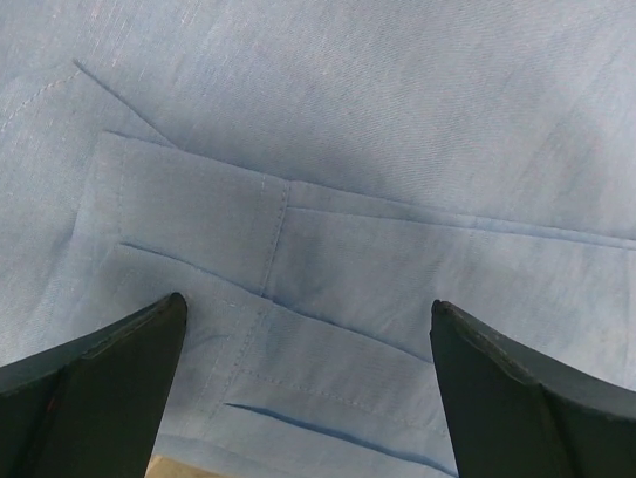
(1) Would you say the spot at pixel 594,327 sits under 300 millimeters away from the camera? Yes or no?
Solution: Yes
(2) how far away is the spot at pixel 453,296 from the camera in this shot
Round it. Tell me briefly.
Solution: In this image, the depth of the spot at pixel 453,296 is roughly 17 centimeters.
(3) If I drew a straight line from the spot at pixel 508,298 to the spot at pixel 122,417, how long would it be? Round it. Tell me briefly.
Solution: The distance from the spot at pixel 508,298 to the spot at pixel 122,417 is 14 centimeters.
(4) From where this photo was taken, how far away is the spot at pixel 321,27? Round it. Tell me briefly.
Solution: The spot at pixel 321,27 has a depth from the camera of 14 centimeters.
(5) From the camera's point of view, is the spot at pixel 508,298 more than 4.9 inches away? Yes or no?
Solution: Yes
